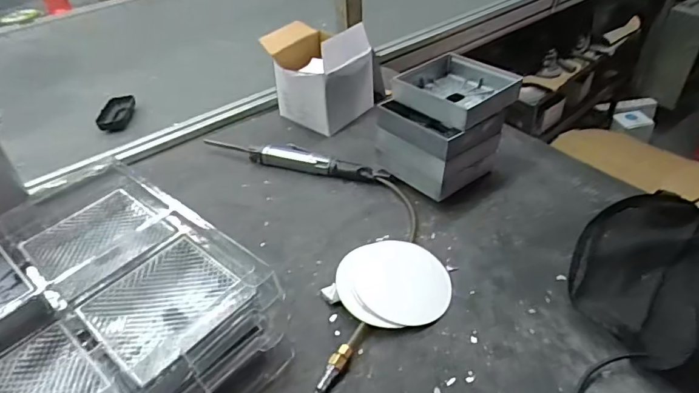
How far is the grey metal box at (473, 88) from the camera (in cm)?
70.7
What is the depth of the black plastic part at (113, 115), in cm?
92.7
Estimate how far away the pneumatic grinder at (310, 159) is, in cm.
78.6
